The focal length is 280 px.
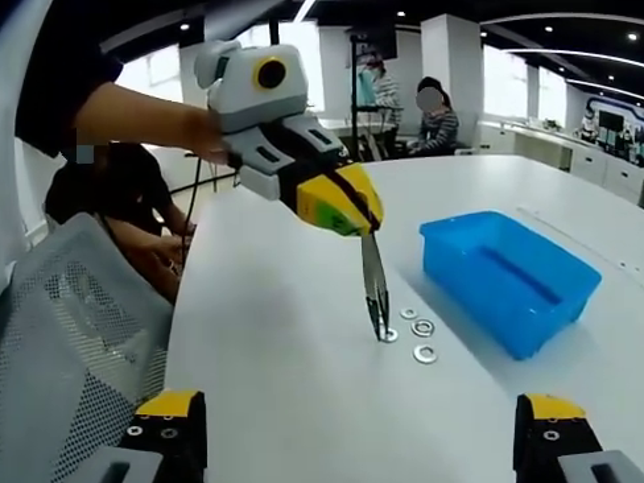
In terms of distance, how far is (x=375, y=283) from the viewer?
7.03 inches

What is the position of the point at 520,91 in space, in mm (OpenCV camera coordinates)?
(3723, -3162, 3895)

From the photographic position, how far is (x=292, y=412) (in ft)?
0.538

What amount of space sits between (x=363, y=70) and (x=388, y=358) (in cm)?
201.0

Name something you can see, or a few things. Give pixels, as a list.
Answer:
- grey mesh chair [60,333]

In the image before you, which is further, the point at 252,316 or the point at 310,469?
the point at 252,316

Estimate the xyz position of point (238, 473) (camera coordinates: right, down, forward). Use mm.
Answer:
(-60, 140, 124)

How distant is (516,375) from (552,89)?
6.825 m

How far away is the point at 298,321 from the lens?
24.8 cm

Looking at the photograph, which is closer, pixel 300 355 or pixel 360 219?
pixel 360 219

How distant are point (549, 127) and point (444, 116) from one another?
3764 millimetres

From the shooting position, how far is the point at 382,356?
19.8 centimetres

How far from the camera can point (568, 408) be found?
5.5 cm

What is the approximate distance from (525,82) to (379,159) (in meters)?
4.606

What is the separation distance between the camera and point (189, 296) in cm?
30.4

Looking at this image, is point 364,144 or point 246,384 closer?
point 246,384

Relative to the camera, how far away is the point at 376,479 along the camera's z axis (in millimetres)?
113

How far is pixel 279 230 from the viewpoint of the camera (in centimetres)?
43.2
